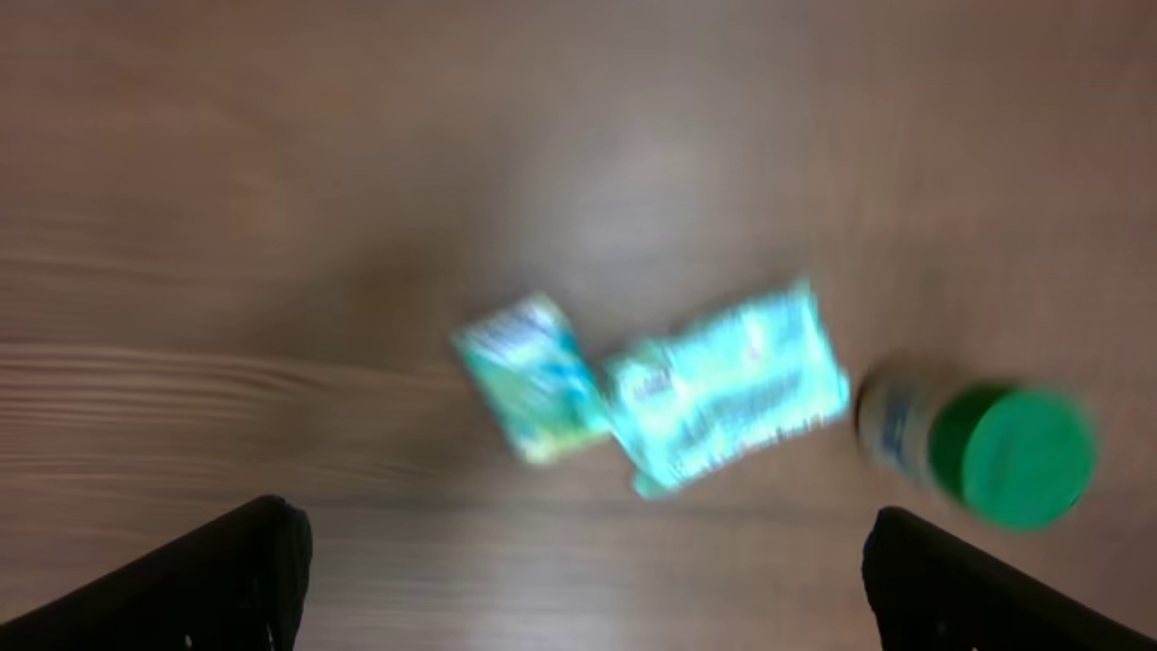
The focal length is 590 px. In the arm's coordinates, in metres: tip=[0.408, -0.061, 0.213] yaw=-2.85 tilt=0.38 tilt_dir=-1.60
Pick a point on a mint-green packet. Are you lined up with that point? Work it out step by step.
Mint-green packet: at (516, 346)
Spot straight below the gripper: (528, 361)
Gap right in the picture ≈ -0.006 m
Gap up in the picture ≈ 0.007 m
Picture right, in the arm's axes = (cos(yaw), sin(yaw)) = (cos(-2.85), sin(-2.85)) = (-0.958, -0.287)
Picture up, in the arm's axes = (-sin(yaw), cos(yaw)) = (0.287, -0.958)
Move = gap right · picture right + gap up · picture up = -0.006 · (-0.958, -0.287) + 0.007 · (0.287, -0.958) = (0.008, -0.005) m
Target = tip + move = (0.408, -0.061) + (0.008, -0.005) = (0.416, -0.066) m
Distance to move = √(0.008² + (-0.005)²) = 0.009 m
Lined up (within 0.02 m)? 0.009 < 0.02, so yes
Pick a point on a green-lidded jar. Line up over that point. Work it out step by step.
Green-lidded jar: at (989, 440)
Spot straight below the gripper: (528, 361)
Gap right in the picture ≈ 0.201 m
Gap up in the picture ≈ -0.029 m
Picture right, in the arm's axes = (cos(yaw), sin(yaw)) = (cos(-2.85), sin(-2.85)) = (-0.958, -0.287)
Picture up, in the arm's axes = (-sin(yaw), cos(yaw)) = (0.287, -0.958)
Move = gap right · picture right + gap up · picture up = 0.201 · (-0.958, -0.287) + (-0.029) · (0.287, -0.958) = (-0.201, -0.030) m
Target = tip + move = (0.408, -0.061) + (-0.201, -0.030) = (0.207, -0.091) m
Distance to move = √((-0.201)² + (-0.030)²) = 0.203 m
Lined up before moving (within 0.02 m)? 0.203 ≥ 0.02, so no
